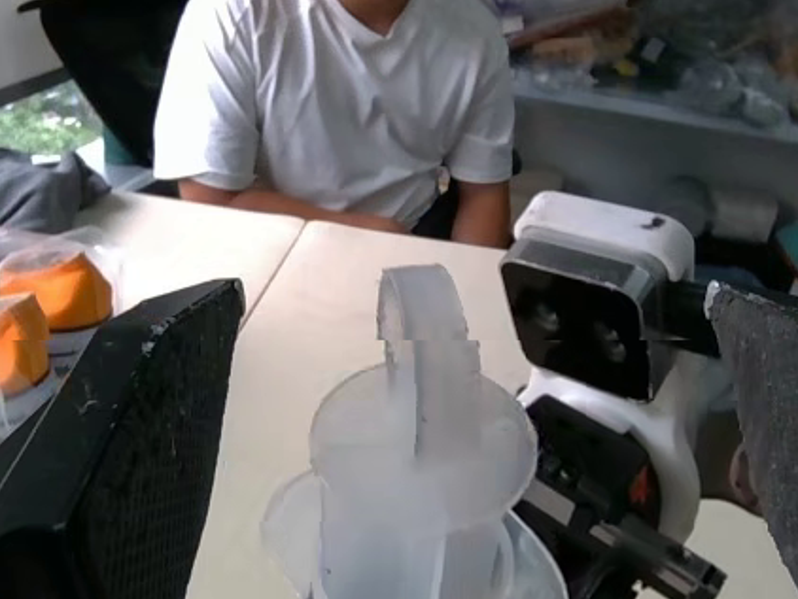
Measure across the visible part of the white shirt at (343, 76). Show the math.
True size ≈ 45.4 cm
Endpoints: (174, 44), (512, 108)
Apparent size = sqrt((512 - 174)^2 + (108 - 44)^2) = 344 px
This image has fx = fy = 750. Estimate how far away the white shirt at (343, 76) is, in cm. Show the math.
Distance from the camera = focal length * true size / apparent size = 750 * 45.4 / 344 = 99.0 cm
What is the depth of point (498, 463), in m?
0.117
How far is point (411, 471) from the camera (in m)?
0.113
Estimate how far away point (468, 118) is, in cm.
101.3
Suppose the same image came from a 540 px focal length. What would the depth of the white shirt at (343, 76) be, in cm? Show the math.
Distance from the camera = focal length * true size / apparent size = 540 * 45.4 / 344 = 71.3 cm
